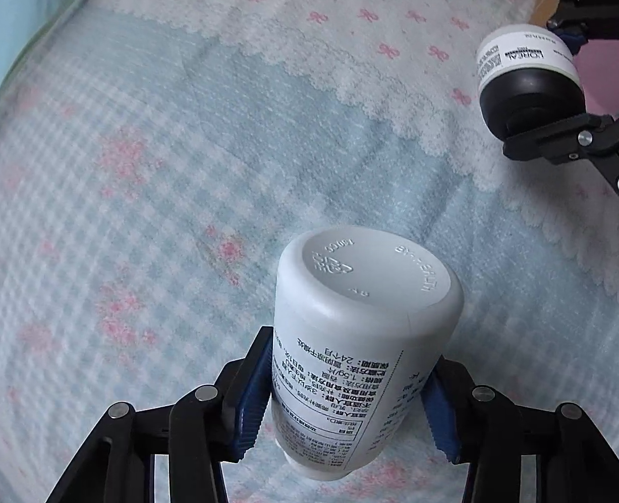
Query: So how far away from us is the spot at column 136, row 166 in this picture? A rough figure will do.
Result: about 18 cm
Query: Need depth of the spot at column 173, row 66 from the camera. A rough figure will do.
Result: about 19 cm
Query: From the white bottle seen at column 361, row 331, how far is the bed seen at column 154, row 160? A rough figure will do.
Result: about 18 cm
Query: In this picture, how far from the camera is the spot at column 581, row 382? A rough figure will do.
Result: about 15 cm
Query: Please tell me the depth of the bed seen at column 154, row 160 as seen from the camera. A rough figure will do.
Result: about 18 cm
